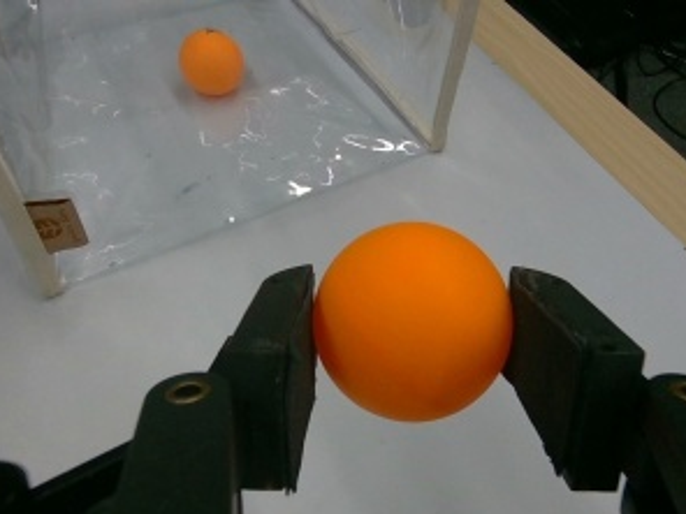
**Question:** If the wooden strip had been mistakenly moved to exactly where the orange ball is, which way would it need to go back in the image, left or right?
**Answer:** Right.

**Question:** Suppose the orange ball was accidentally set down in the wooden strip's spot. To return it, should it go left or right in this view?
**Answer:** Left.

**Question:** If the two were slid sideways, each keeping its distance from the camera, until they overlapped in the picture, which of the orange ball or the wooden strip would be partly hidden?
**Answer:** The wooden strip.

